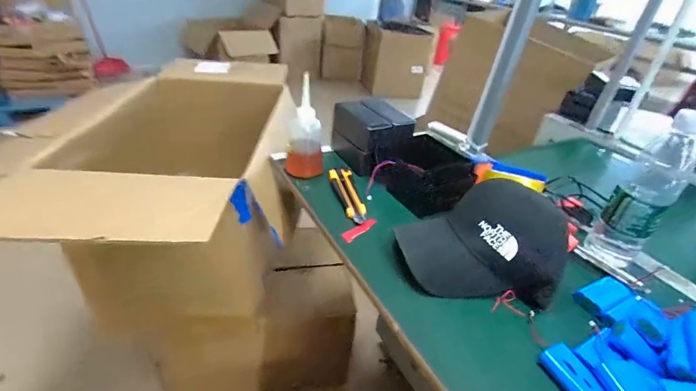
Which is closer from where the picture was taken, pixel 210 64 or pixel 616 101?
pixel 616 101

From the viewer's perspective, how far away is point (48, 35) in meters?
2.04

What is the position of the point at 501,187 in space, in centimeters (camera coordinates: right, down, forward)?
(22.6, -1.2, 55.0)

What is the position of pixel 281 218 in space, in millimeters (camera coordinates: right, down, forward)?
(-130, 44, 725)

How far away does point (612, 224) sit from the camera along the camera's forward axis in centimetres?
51.5

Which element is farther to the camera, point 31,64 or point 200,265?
point 31,64

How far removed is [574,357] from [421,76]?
104.15 inches

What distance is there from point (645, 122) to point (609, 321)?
679 millimetres

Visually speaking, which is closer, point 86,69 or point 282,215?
point 282,215

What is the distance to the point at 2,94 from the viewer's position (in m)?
2.01

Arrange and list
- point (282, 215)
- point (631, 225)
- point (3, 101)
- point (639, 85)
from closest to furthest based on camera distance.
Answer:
point (631, 225) → point (282, 215) → point (639, 85) → point (3, 101)

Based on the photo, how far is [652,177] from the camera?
835mm

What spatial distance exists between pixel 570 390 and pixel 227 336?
0.91 m

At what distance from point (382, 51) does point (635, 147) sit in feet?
6.87

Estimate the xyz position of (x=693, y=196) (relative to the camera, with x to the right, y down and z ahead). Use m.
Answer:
(0.806, 0.002, 0.870)

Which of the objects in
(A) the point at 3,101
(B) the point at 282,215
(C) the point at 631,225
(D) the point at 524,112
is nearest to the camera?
(C) the point at 631,225

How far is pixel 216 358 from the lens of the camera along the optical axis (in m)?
1.05

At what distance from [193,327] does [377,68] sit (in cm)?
230.5

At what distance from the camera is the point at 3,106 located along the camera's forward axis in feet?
6.67

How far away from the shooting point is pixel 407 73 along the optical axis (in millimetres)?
2795

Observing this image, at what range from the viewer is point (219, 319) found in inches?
41.53

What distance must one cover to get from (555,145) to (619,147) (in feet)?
0.47

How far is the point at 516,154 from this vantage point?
1121 mm
